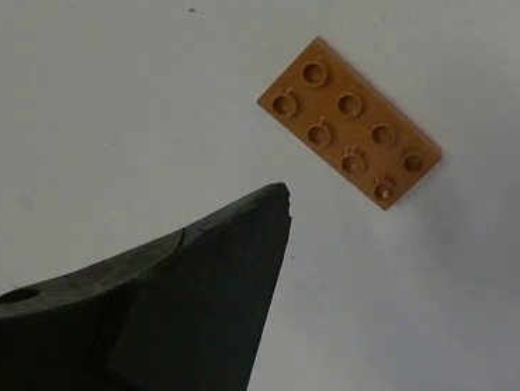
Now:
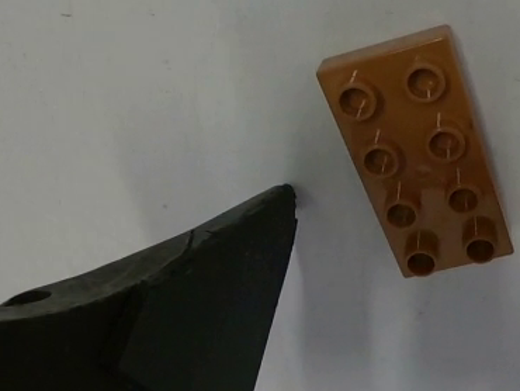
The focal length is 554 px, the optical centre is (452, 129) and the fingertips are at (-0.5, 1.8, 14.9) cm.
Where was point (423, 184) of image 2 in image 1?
[356, 139]
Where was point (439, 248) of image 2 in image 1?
[394, 179]
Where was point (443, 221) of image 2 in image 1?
[383, 157]
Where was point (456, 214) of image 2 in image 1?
[390, 151]
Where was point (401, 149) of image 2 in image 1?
[326, 122]
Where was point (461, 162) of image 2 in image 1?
[366, 112]
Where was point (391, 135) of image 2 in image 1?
[315, 116]
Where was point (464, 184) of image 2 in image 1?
[378, 125]
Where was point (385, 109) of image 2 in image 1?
[302, 100]
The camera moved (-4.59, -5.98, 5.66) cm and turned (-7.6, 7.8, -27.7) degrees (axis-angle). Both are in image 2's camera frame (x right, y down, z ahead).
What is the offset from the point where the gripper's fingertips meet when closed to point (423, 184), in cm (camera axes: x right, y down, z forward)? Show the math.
Same point in image 1: (356, 139)
Lens distortion: small
Without the rotation = (356, 139) rotated by (7.6, -7.8, 27.7) degrees = (302, 1)
Shift in y = 1 - 184 = -183 px
Pixels from centre = 1 - 129 = -128 px
Depth = (focal length × move down - pixels from centre × move ahead) / shift = (554 × (-5.98) - (-128) × 5.66) / (-183) = (-3312.92 - (-724.48)) / (-183) = -2588.44 / (-183) = 14.1 cm
Right of the camera = (x - centre x) × depth / focal length = (423 - 452) × 14.1 / 554 = -0.7 cm
Down from the camera = (y - centre y) × depth / focal length = (184 - 129) × 14.1 / 554 = 1.4 cm
From the fingertips = (right, down, depth) - fingertips = (-0.7, 1.4, 14.1) - (-0.5, 1.8, 14.9) = (-0.2, -0.4, -0.8) cm
Would the fingertips close on that exact spot? yes
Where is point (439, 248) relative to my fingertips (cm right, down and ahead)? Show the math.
Same point in image 1: (394, 179)
Lens distortion: small
Without the rotation = (394, 179) rotated by (7.6, -7.8, 27.7) degrees = (319, 57)
Shift in y = 57 - 248 = -191 px
Pixels from centre = 57 - 129 = -72 px
Depth = (focal length × move down - pixels from centre × move ahead) / shift = (554 × (-5.98) - (-72) × 5.66) / (-191) = (-3312.92 - (-407.52)) / (-191) = -2905.4 / (-191) = 15.2 cm
Right of the camera = (x - centre x) × depth / focal length = (439 - 452) × 15.2 / 554 = -0.4 cm
Down from the camera = (y - centre y) × depth / focal length = (248 - 129) × 15.2 / 554 = 3.3 cm
From the fingertips = (right, down, depth) - fingertips = (-0.4, 3.3, 15.2) - (-0.5, 1.8, 14.9) = (0.1, 1.5, 0.3) cm
Would the fingertips close on that exact spot? maybe
